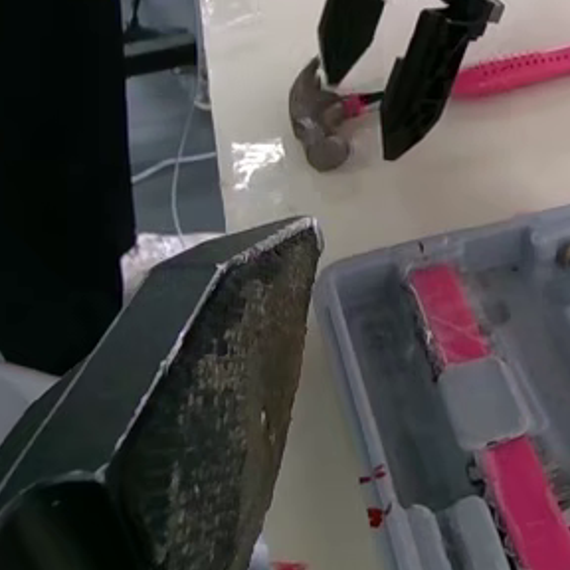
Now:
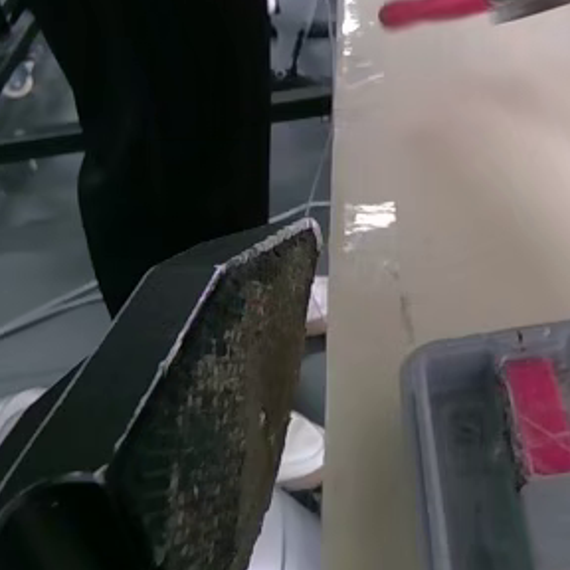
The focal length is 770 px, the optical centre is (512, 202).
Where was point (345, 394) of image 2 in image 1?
hidden
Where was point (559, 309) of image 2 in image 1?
[453, 222]
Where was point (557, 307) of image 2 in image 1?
[451, 221]
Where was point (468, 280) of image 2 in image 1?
[363, 204]
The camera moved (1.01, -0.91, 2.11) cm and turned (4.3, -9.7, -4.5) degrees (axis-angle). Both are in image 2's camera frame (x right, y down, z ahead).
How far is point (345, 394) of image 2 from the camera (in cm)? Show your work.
Same point in image 1: hidden, so can't triangulate
Depth ≈ 27.8 cm
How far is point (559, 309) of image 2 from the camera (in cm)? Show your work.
Same point in image 1: (453, 222)
Lens distortion: small
With the camera's turn undone = (453, 222) rotated by (-4.3, 9.7, 4.5) degrees = (580, 281)
Shift in y = 281 - 309 = -28 px
Pixels from centre = 281 - 202 = 79 px
Depth = (focal length · move down - pixels from centre · move ahead) / shift = (770 · (-0.91) - 79 · 2.11) / (-28) = (-700.7 - 166.69) / (-28) = -867.39 / (-28) = 31.0 cm
